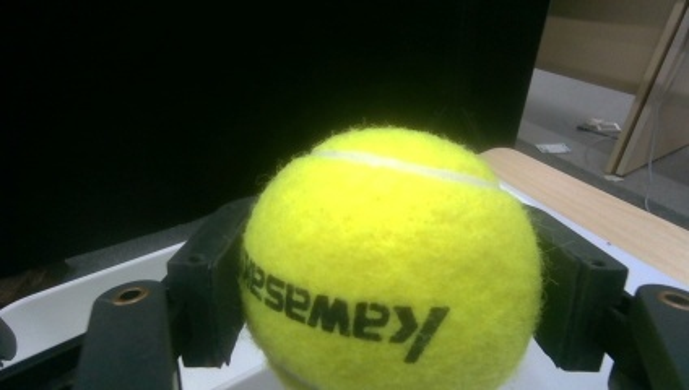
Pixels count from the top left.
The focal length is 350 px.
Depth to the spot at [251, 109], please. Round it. 97 cm
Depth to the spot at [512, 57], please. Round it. 117 cm
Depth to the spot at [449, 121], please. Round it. 138 cm
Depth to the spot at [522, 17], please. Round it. 109 cm
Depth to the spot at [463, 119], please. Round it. 140 cm
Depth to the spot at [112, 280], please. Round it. 19 cm
